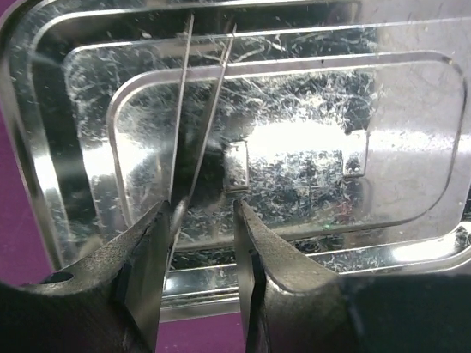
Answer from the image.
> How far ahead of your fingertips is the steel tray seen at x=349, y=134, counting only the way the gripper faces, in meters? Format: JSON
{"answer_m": 0.032}
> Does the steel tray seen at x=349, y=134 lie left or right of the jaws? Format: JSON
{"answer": "right"}
